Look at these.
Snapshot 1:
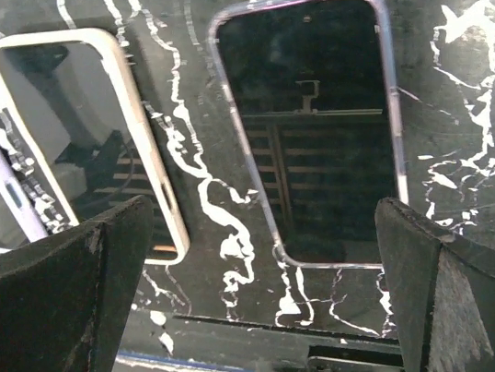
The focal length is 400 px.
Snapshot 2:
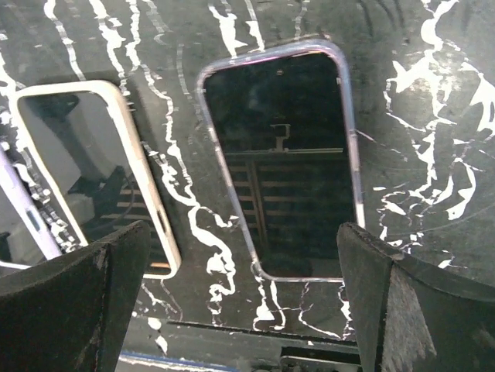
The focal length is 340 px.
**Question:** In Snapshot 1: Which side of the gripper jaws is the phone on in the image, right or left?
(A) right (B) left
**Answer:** B

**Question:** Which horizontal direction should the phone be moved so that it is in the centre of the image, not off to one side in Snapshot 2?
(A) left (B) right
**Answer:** B

